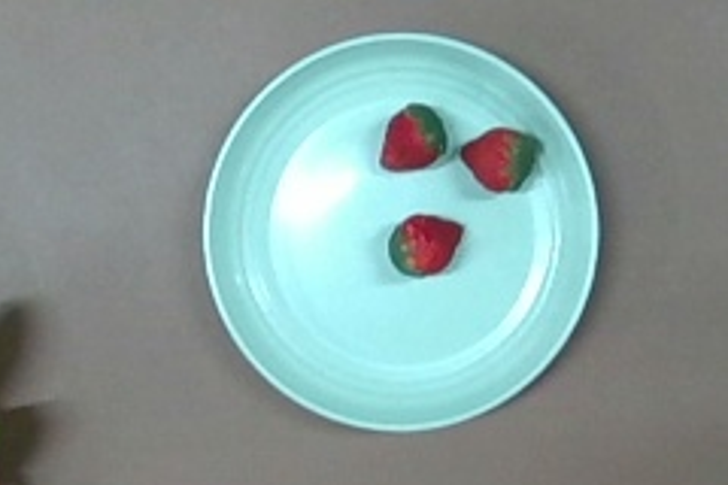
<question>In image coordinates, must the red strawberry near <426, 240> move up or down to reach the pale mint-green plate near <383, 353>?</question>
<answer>down</answer>
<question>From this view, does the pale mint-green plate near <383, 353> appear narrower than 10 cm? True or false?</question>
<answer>false</answer>
